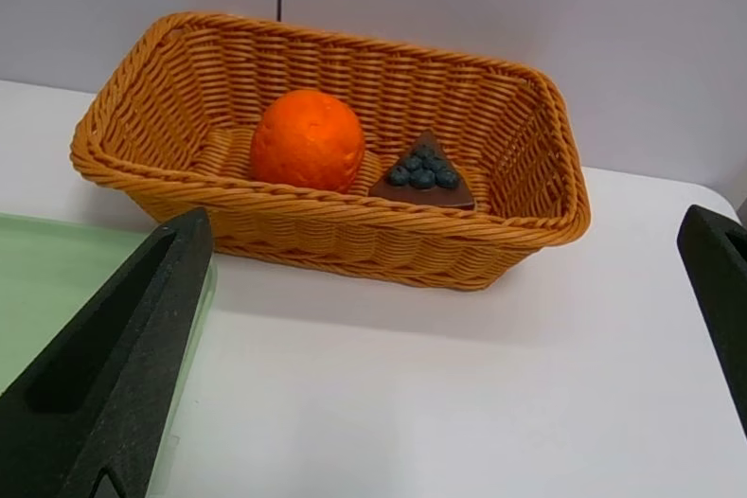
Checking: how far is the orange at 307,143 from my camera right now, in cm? Looks like 38.5cm.
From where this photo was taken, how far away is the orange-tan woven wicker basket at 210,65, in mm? Looks like 469mm.
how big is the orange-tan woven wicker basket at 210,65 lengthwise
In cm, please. I'd say 29.6cm.
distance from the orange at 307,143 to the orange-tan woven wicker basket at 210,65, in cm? Best guess: 14.1cm.
